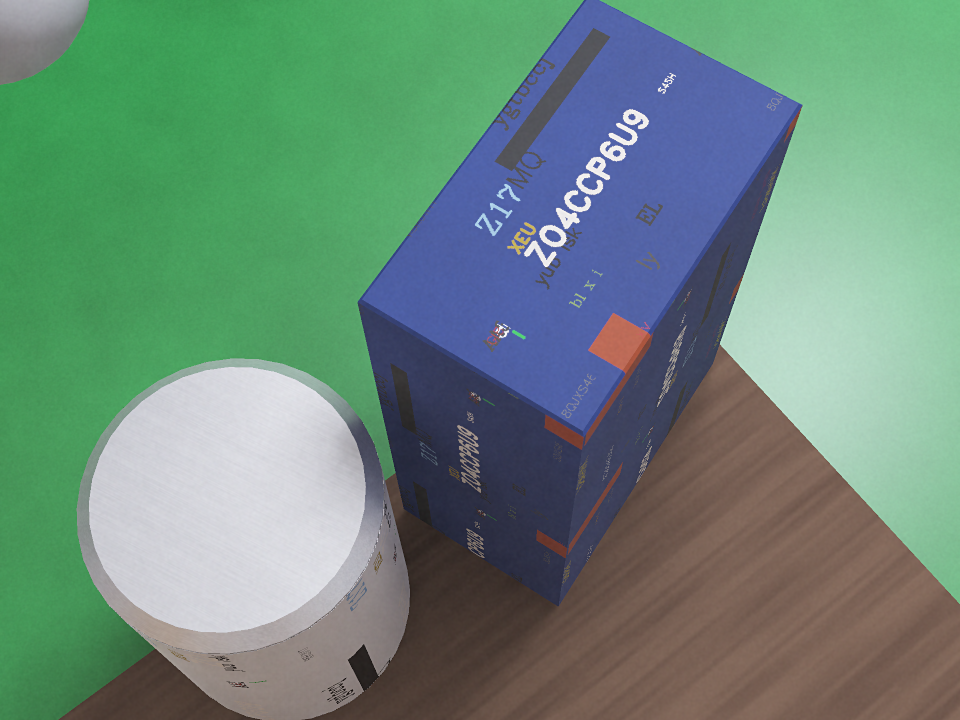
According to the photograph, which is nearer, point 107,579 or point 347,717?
point 107,579

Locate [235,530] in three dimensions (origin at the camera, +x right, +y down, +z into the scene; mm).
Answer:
(-58, 40, 337)

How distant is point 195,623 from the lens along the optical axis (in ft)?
1.077

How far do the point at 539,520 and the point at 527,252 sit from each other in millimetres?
87

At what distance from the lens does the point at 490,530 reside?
0.409 metres

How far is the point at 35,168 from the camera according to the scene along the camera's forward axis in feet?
1.653

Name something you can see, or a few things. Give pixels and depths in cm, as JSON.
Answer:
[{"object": "box", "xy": [570, 291], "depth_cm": 30.9}]

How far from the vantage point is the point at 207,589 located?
331mm

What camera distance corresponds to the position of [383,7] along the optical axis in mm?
528

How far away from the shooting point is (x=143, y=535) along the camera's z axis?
0.337 metres

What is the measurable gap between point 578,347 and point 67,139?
275 mm

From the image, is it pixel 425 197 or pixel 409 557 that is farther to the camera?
pixel 425 197

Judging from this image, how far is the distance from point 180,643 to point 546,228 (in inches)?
5.00

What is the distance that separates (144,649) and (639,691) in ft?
0.496

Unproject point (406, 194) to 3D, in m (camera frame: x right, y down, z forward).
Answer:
(-0.026, -0.058, 0.497)

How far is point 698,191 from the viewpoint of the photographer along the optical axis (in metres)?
0.318

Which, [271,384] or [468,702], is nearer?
[271,384]

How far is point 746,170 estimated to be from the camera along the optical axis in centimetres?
32.0
